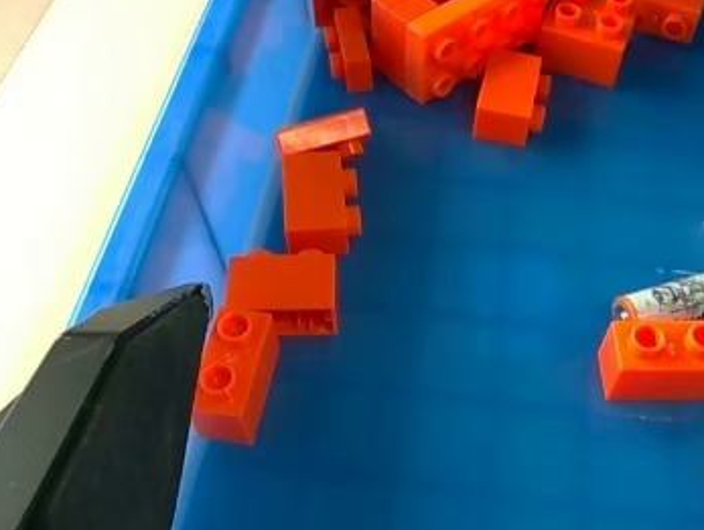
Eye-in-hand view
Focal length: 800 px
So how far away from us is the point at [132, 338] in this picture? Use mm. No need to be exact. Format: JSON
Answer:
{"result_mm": 78}
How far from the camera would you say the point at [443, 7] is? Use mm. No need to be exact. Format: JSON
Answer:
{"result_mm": 254}
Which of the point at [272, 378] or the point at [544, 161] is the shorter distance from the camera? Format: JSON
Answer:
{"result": "point at [272, 378]"}
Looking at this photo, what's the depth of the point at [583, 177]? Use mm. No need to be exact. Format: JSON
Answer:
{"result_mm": 252}
